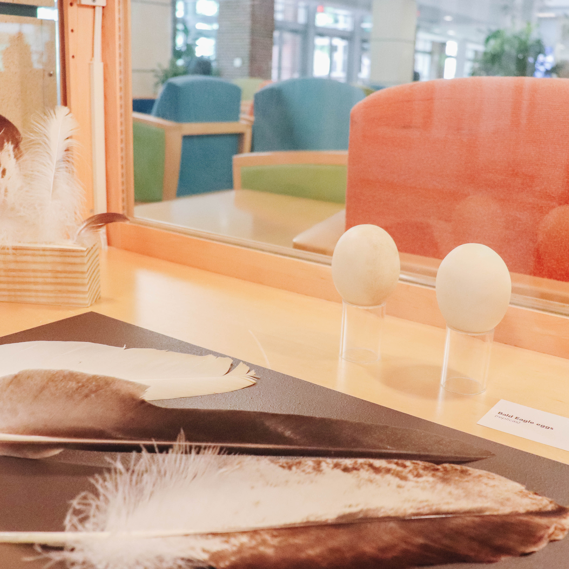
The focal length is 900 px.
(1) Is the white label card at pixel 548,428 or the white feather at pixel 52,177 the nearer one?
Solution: white label card
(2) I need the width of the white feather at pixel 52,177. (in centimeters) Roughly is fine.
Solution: 5
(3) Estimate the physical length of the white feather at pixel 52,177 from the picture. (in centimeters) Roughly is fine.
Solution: 12
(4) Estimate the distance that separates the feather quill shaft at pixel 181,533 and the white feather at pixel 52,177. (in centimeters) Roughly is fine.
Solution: 43
